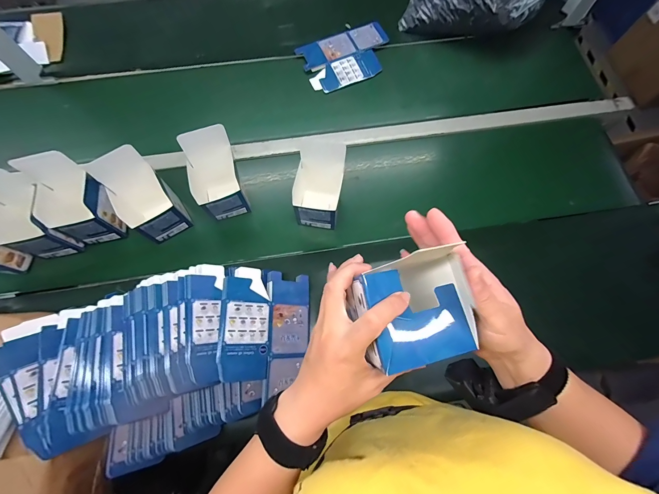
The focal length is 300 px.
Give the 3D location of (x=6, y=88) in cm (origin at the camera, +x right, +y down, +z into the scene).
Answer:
(-77.3, -37.9, 71.3)

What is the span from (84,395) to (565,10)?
1.303 m

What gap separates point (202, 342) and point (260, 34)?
34.12 inches

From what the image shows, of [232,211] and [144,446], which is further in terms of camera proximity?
[232,211]

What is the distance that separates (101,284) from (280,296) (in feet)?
1.208

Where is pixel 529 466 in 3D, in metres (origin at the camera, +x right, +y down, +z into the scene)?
(0.129, 0.142, 0.193)

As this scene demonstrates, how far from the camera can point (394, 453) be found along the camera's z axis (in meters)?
0.230

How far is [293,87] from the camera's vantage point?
753mm

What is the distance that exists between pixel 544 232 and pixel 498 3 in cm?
53.0

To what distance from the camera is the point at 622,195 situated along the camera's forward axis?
2.169ft

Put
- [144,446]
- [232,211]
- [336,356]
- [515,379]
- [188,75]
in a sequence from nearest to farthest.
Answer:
1. [336,356]
2. [515,379]
3. [144,446]
4. [232,211]
5. [188,75]

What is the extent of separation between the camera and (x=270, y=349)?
0.502 m

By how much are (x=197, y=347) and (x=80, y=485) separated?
0.249 metres

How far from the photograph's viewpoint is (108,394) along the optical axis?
1.351 ft

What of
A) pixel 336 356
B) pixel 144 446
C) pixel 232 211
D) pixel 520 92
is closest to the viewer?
pixel 336 356

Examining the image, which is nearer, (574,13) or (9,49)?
(9,49)

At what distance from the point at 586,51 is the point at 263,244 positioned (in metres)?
2.071

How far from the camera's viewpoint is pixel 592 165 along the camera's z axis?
657mm

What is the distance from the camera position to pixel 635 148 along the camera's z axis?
101.7cm

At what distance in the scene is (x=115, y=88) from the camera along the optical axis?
2.403ft

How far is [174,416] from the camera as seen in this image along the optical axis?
0.454 m

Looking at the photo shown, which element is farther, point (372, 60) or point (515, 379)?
point (372, 60)

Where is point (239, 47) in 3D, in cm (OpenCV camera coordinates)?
(-26.1, -57.8, 86.7)
